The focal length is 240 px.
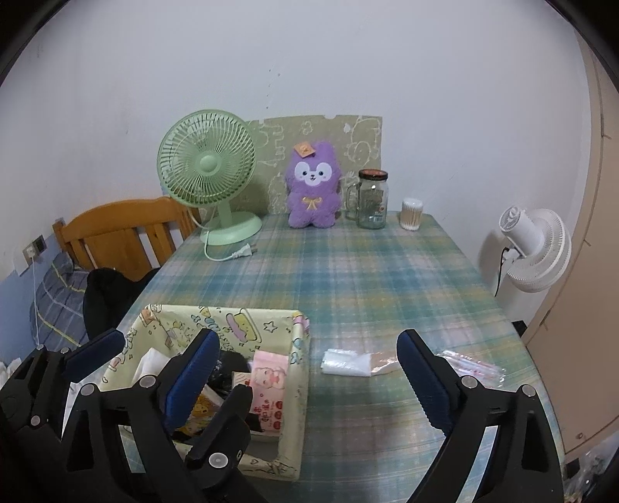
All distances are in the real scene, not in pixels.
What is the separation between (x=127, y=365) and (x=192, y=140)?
40.6cm

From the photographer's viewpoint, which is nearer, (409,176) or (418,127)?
(418,127)

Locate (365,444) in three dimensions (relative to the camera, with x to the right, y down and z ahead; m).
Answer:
(0.060, 0.186, 0.193)

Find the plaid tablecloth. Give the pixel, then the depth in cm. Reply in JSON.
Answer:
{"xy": [348, 279], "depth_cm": 42.3}

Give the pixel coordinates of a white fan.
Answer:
(538, 248)

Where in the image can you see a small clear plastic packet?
[348,362]

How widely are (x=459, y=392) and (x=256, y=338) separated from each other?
216mm

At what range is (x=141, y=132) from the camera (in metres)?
0.528

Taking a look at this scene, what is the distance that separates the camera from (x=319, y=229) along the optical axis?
1.932ft

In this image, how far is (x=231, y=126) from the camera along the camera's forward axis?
0.399 meters

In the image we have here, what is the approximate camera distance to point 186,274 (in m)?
0.467

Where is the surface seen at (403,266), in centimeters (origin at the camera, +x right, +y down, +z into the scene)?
(18.8, 0.0, 44.3)

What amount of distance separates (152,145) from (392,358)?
82.2 centimetres

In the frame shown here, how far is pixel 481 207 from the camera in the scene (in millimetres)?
628

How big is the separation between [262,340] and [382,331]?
172mm

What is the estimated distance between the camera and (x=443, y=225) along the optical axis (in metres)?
0.681

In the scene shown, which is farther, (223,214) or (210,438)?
(223,214)

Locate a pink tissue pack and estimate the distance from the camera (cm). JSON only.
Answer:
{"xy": [269, 391], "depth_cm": 21.0}

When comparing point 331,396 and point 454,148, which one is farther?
point 454,148

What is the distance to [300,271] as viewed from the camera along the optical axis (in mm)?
452

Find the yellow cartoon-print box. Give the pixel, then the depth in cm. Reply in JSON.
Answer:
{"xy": [298, 391], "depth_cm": 16.6}

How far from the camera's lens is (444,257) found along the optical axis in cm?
46.0
